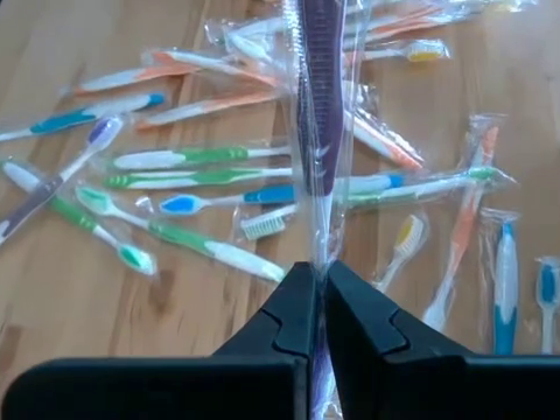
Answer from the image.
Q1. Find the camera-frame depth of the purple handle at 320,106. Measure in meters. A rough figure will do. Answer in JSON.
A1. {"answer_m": 0.10}

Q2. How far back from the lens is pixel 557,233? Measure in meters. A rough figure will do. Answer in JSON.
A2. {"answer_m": 0.26}

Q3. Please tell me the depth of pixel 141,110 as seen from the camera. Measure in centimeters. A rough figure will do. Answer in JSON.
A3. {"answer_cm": 33}

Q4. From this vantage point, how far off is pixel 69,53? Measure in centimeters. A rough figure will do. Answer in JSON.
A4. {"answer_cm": 37}

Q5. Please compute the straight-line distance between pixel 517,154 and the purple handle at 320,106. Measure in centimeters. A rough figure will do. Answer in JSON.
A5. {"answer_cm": 25}

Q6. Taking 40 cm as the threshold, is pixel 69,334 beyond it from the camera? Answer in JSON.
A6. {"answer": false}

